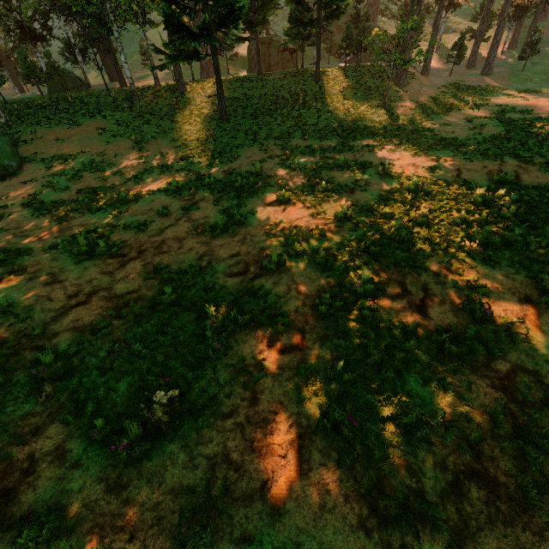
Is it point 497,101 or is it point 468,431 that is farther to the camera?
point 497,101

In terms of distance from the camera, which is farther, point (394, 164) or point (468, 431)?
point (394, 164)

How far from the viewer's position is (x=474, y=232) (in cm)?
809

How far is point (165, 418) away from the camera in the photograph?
4.25m

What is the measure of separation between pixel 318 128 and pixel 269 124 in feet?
11.4

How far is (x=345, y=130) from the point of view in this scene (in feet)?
62.3

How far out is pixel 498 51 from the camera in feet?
121

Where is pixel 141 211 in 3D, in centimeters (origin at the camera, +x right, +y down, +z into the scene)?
(-561, -265, 1154)

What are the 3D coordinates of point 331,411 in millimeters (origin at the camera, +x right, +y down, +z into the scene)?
(913, 2190, 4395)

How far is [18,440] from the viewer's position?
4594 millimetres

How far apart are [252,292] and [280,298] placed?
76cm

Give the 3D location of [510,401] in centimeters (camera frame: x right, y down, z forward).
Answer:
(389, 210, 452)

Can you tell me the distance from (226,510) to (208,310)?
142 inches

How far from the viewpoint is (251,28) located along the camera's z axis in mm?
25625

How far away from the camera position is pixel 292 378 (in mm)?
5145

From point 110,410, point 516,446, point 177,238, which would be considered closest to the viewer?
point 516,446

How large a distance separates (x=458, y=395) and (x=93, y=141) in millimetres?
22681

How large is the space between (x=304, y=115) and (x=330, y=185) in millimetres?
11494

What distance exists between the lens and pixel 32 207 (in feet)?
40.8

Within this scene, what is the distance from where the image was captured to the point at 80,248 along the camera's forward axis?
29.2ft

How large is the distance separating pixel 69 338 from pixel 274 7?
110 ft

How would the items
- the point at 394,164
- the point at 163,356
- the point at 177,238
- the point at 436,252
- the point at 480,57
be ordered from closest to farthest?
the point at 163,356 → the point at 436,252 → the point at 177,238 → the point at 394,164 → the point at 480,57

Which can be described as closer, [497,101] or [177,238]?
[177,238]
